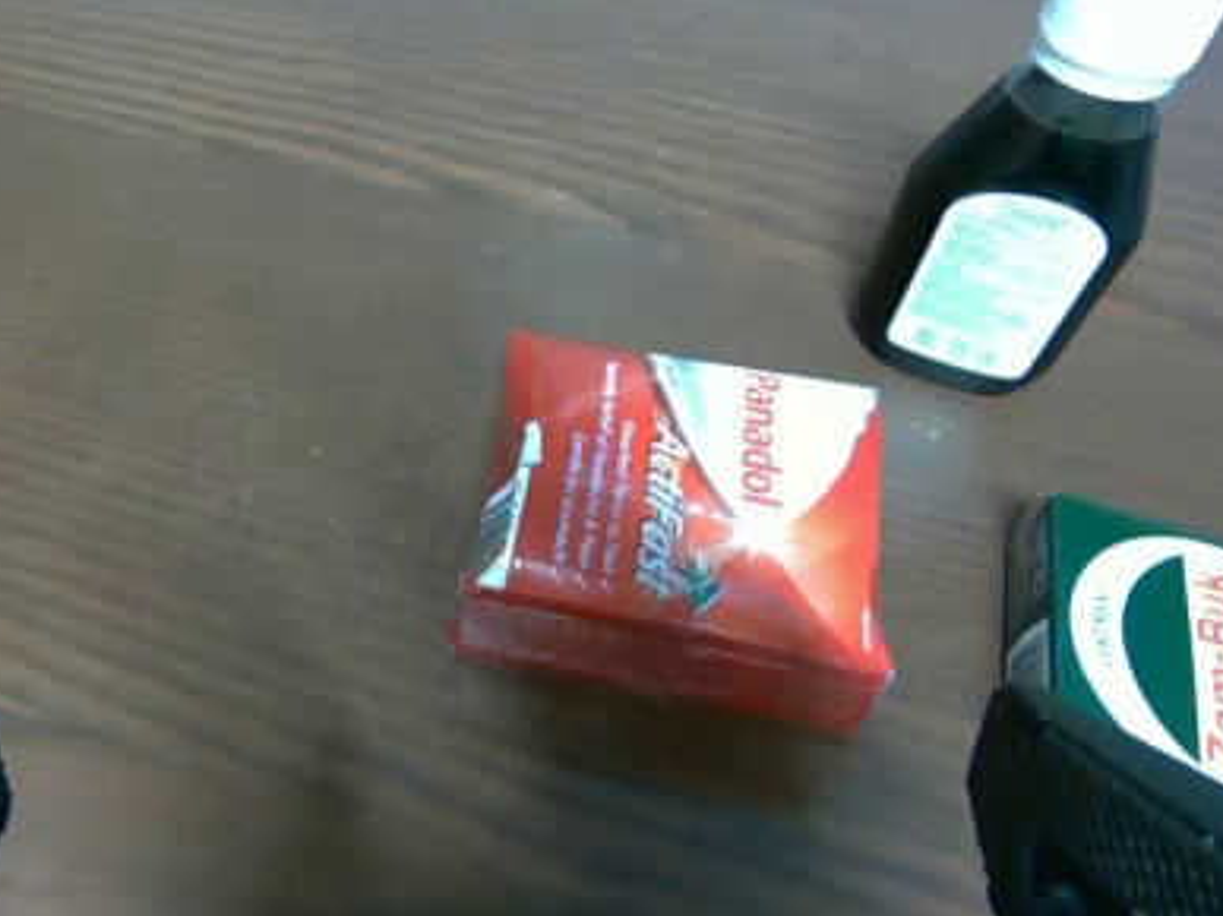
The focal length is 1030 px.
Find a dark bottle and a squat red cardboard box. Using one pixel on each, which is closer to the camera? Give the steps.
Dark bottle: at (1012, 232), depth: about 23.1 cm
Squat red cardboard box: at (668, 579), depth: about 20.0 cm
Comparison: 20.0 < 23.1
Closer to the camera: squat red cardboard box
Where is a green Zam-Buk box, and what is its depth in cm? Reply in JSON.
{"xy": [1189, 633], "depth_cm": 20.1}
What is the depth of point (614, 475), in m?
0.212
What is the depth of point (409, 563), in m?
0.238
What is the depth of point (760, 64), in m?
0.364
